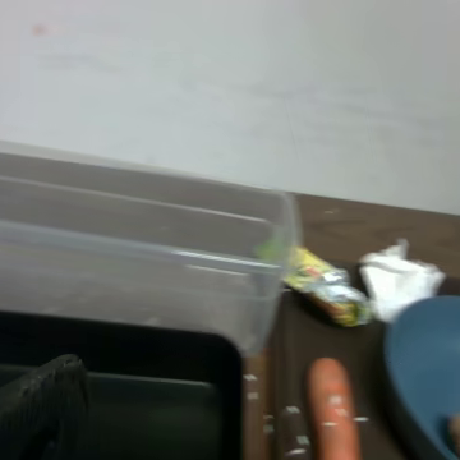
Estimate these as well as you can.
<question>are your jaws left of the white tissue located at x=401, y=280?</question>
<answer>Yes.</answer>
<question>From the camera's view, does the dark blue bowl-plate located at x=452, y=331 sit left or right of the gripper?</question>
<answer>Right.</answer>
